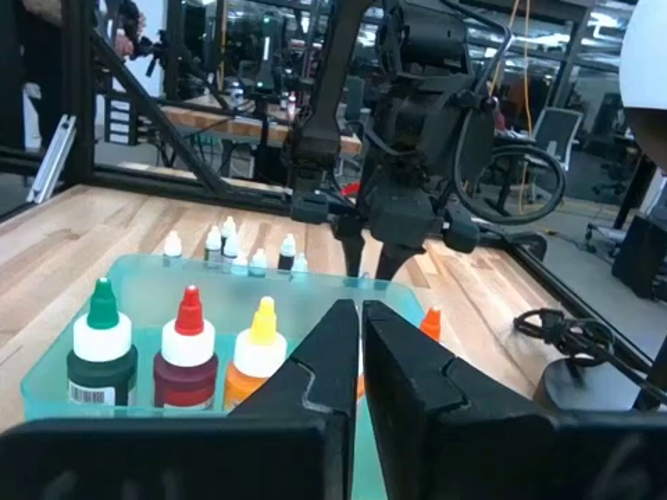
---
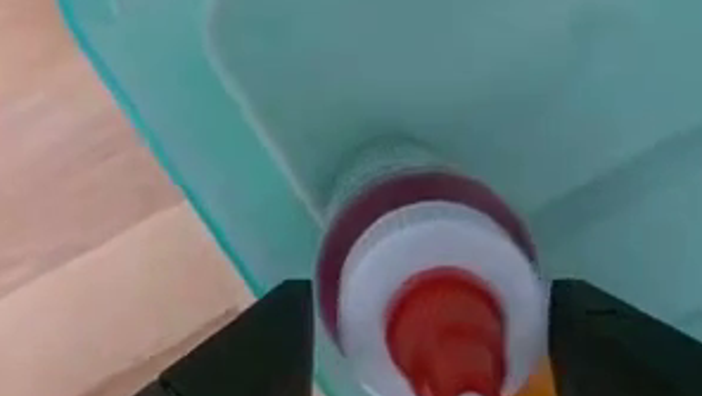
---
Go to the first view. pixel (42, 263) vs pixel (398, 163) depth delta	3.2 in
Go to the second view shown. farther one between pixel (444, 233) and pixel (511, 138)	Pixel (511, 138)
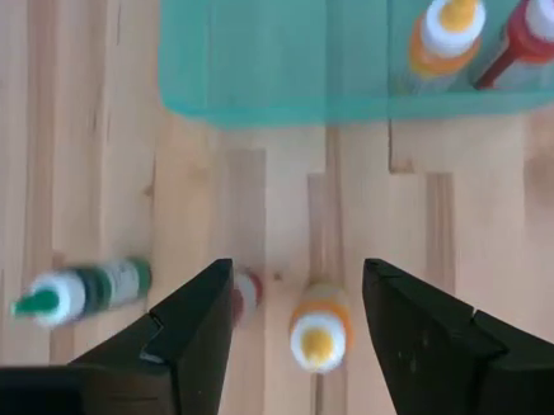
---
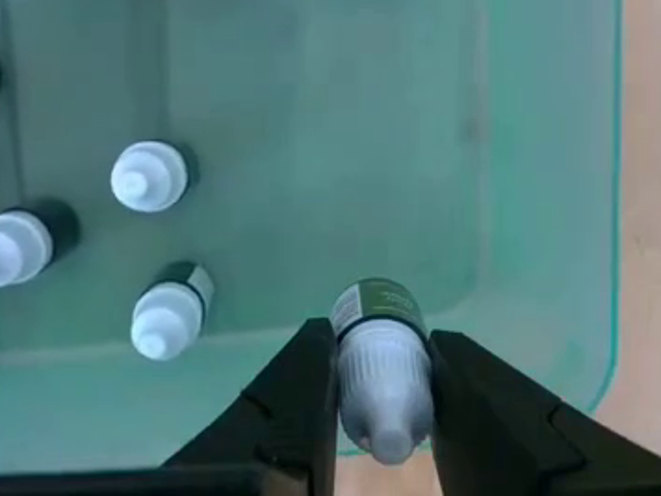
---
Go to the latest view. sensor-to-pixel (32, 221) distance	6.1 in
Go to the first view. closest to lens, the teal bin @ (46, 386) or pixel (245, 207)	The teal bin @ (46, 386)
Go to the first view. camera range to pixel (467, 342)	18.9 in
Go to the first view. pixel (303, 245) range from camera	26.2 in
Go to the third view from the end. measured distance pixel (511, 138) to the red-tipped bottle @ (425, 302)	4.2 in
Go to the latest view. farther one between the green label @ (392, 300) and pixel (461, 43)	Pixel (461, 43)
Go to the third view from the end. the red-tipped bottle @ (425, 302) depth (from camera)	3.7 in
